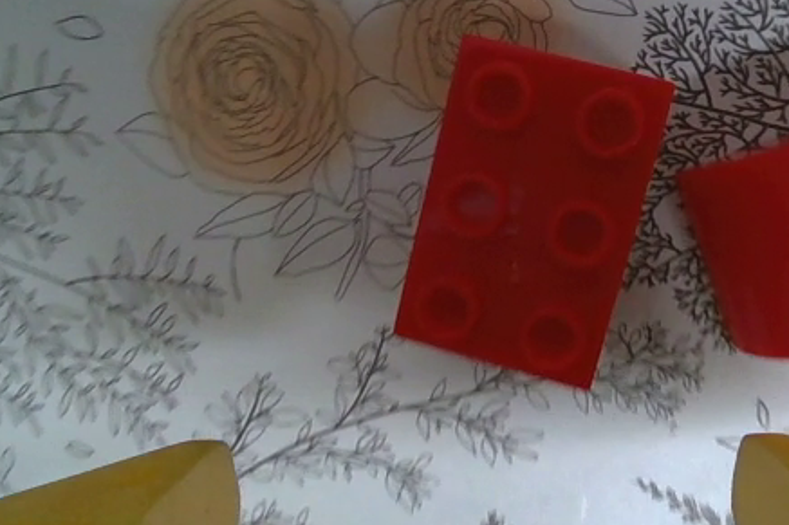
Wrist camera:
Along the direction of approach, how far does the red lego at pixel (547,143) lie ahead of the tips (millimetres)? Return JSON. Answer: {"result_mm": 27}
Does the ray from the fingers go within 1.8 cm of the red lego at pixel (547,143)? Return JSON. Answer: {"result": false}
